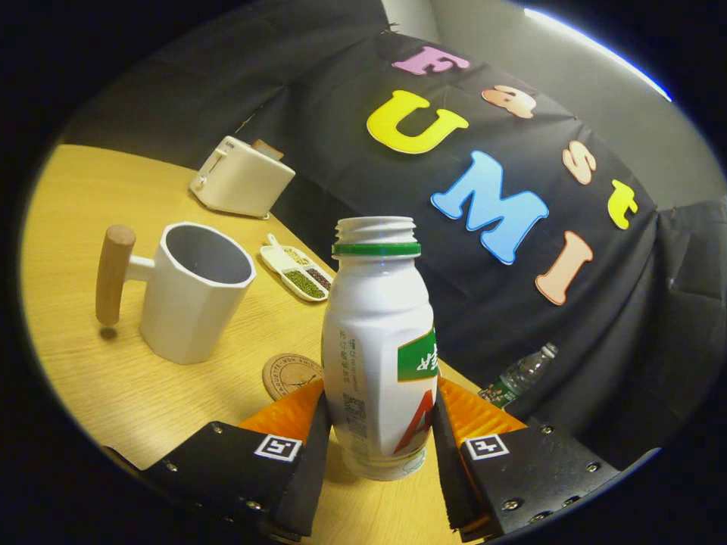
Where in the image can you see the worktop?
(85, 378)

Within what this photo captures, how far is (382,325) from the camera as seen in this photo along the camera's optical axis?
0.293ft

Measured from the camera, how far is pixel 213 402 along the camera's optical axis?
0.147m

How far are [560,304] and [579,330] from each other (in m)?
0.151

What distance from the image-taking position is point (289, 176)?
639 mm

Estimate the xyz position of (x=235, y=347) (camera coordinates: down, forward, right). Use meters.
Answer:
(0.088, 0.228, -0.137)

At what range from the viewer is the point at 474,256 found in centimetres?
71.8

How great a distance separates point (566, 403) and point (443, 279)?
0.697 metres

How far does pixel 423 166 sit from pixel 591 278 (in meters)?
0.748

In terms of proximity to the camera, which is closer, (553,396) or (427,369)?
(427,369)

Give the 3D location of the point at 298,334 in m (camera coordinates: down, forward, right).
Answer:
(0.097, 0.328, -0.091)

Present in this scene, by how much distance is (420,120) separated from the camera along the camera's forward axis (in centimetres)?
73.3

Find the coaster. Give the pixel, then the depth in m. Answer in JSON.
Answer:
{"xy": [291, 375], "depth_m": 0.238}

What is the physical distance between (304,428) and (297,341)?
0.782ft

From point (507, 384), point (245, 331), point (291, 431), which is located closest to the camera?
point (291, 431)

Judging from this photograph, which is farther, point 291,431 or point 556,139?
point 556,139

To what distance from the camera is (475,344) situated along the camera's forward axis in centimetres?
72.8

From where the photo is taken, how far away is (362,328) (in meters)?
0.090

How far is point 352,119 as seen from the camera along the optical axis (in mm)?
796

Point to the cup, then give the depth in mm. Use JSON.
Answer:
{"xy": [195, 291], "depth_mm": 135}

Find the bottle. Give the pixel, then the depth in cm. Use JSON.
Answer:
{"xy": [378, 349], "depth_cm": 8.8}
